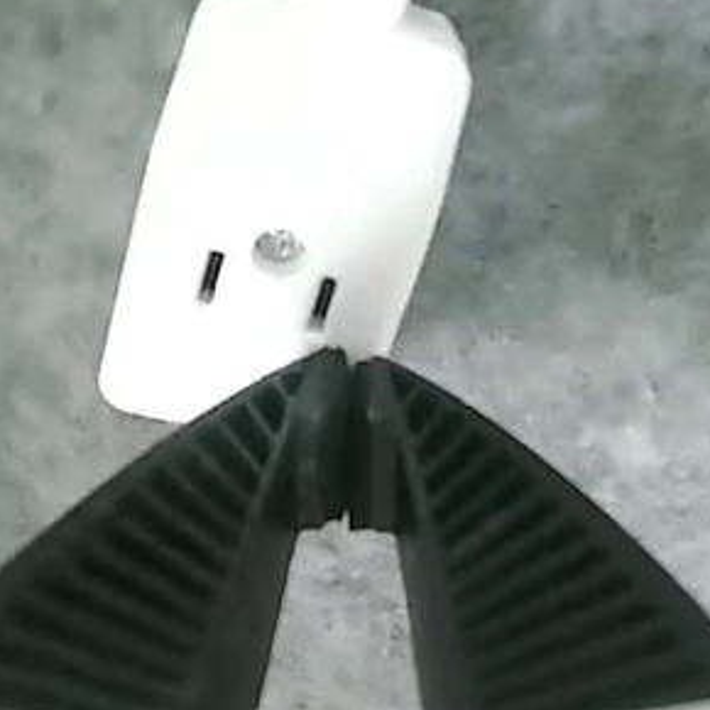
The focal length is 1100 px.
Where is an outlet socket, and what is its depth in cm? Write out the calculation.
Pixel: (277, 194)
Edge pixels: (153, 145), (438, 219)
Size in pixels = sqrt((438 - 153)^2 + (219 - 145)^2) = 294 px
Physical size ≈ 3.0 cm
Distance = focal length * physical size / size in pixels = 1100 * 3.0 / 294 = 11.2 cm
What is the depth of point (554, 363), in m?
0.141
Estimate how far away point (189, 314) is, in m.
0.119
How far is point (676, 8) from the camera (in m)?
0.121
